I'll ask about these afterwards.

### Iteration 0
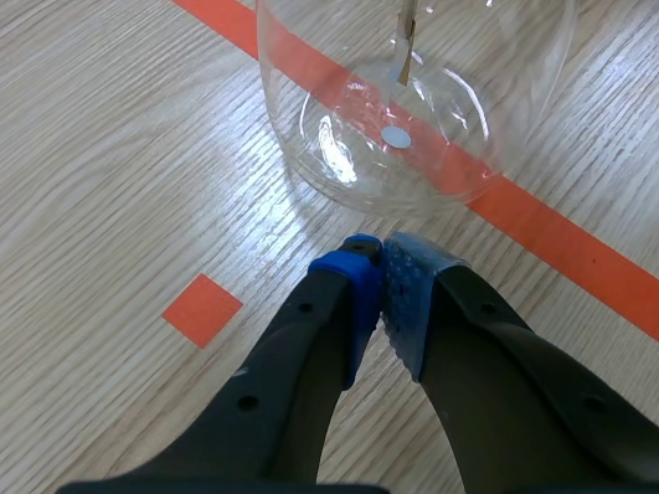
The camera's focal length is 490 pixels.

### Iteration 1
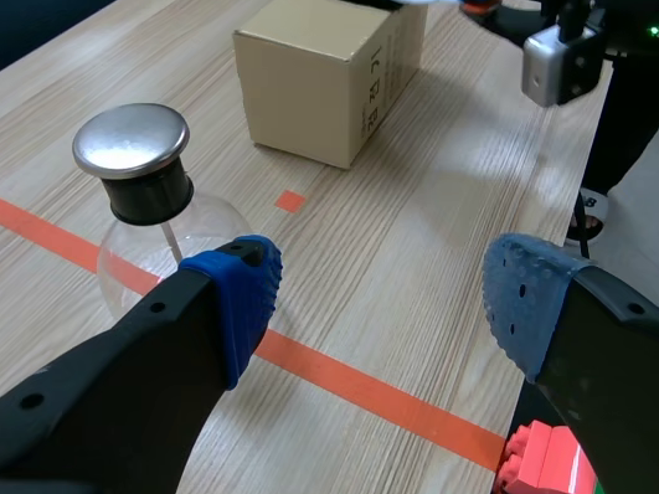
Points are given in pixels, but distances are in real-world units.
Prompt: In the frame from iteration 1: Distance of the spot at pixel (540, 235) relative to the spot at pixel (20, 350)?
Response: 37.1 centimetres

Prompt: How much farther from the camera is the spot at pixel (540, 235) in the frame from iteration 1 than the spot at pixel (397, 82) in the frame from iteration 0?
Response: 16.1 centimetres


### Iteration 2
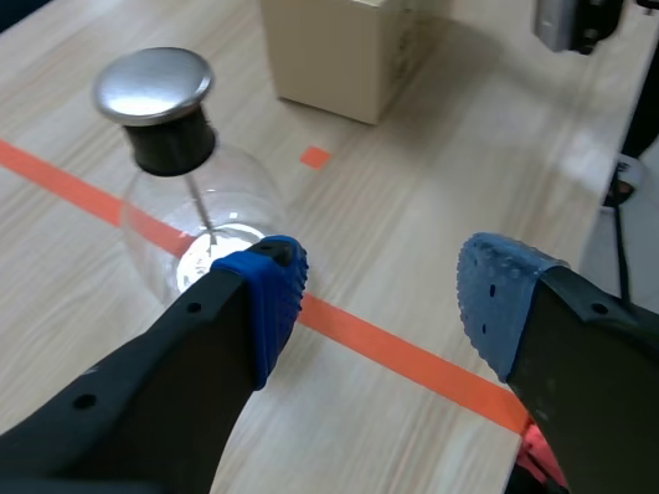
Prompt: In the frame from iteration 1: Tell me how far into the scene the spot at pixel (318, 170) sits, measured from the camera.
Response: 41.4 centimetres

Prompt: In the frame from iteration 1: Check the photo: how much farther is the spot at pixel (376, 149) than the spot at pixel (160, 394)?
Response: 33.7 centimetres

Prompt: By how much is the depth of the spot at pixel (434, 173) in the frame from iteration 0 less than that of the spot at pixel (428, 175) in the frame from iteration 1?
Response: 22.1 centimetres

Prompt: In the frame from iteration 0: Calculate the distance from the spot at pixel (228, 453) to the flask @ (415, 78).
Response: 17.3 centimetres

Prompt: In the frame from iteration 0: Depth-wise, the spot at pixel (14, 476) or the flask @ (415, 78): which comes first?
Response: the spot at pixel (14, 476)

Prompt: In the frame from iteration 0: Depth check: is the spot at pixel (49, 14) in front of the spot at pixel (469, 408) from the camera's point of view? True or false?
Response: false

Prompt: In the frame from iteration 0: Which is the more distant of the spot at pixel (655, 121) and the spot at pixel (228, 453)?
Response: the spot at pixel (655, 121)

